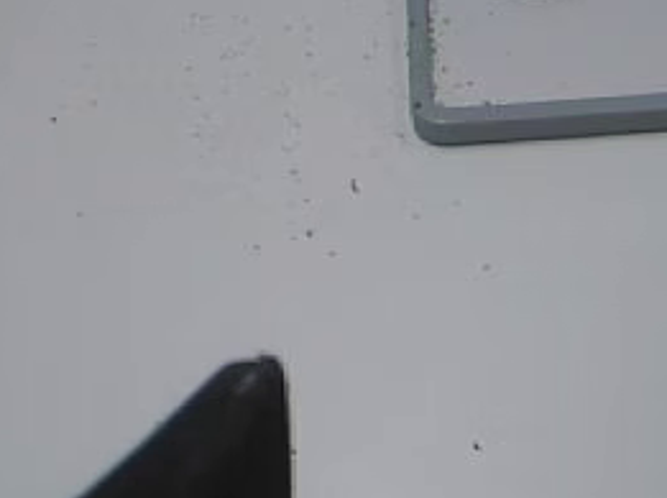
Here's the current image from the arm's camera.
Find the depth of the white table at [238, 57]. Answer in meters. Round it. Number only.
0.46
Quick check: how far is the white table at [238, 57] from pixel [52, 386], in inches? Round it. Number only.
5
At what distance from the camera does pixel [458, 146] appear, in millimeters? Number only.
420
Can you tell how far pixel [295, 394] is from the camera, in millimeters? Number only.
381
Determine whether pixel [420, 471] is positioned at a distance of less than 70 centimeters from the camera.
yes
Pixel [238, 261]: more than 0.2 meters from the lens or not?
yes
